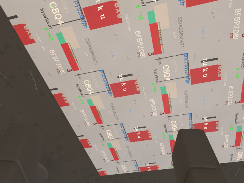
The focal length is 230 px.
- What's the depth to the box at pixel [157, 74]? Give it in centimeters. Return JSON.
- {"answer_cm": 18.7}
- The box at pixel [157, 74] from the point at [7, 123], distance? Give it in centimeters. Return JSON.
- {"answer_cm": 23.8}
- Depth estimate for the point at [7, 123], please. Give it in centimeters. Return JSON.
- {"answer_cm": 31.5}
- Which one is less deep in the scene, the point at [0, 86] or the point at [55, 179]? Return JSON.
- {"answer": "point at [0, 86]"}
